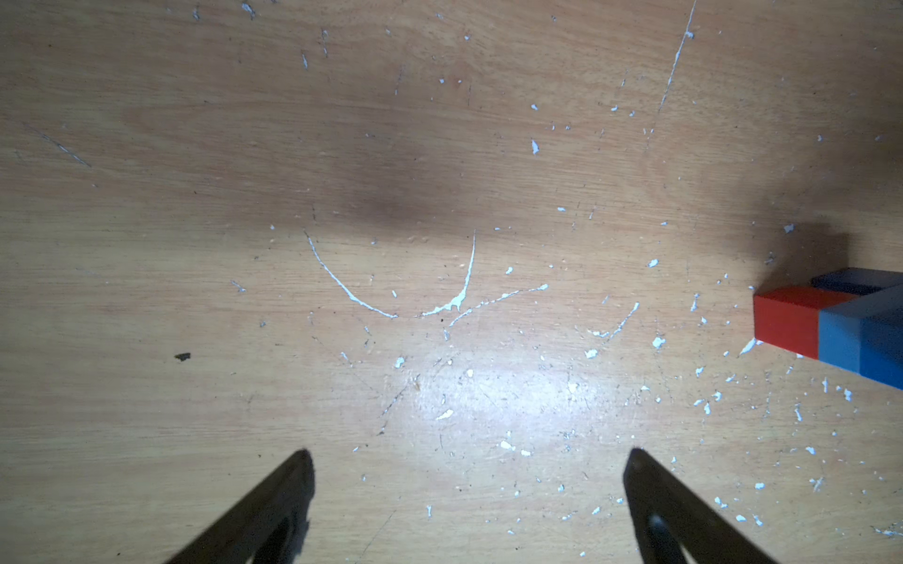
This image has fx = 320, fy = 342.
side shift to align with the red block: Right 222 mm.
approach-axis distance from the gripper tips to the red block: 120 mm.
